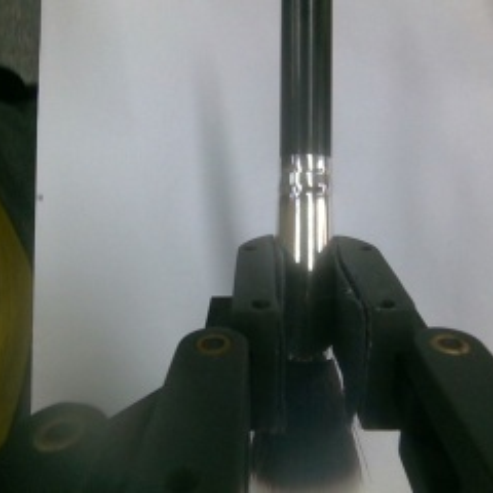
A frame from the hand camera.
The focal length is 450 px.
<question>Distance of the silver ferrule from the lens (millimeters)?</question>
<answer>83 mm</answer>
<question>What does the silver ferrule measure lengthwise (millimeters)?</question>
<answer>21 mm</answer>
